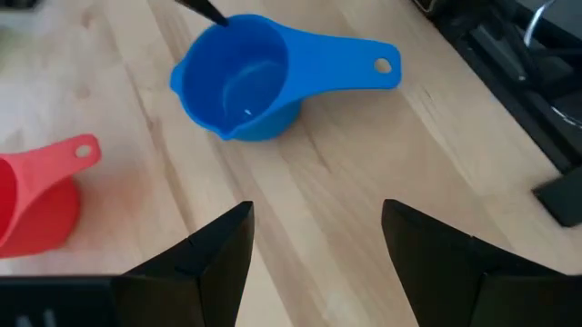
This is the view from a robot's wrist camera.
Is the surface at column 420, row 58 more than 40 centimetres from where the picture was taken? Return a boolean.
false
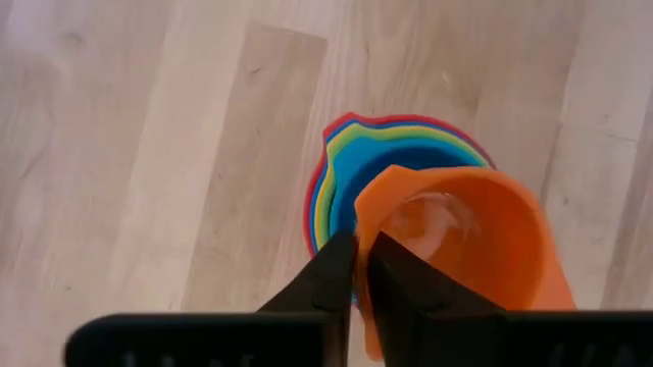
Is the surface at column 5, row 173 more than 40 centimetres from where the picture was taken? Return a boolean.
false
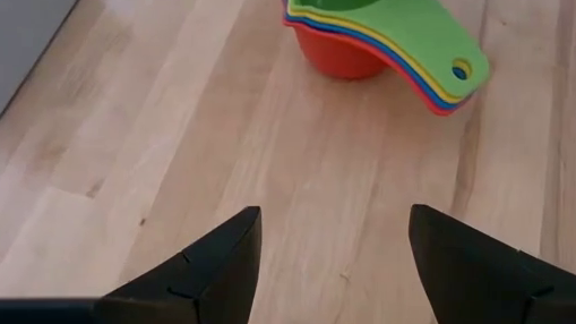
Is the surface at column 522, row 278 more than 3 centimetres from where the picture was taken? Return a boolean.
true
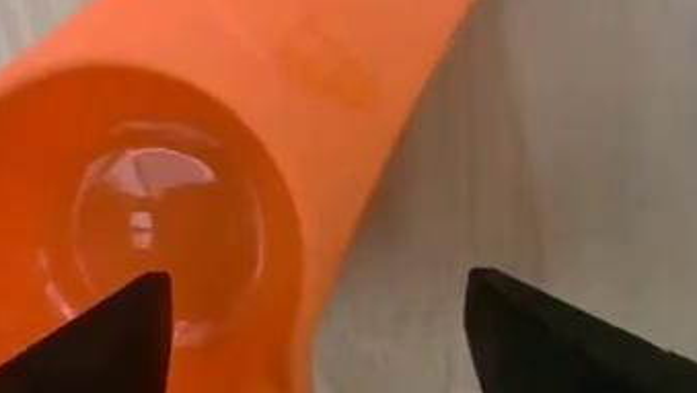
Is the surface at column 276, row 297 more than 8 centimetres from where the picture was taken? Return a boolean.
true
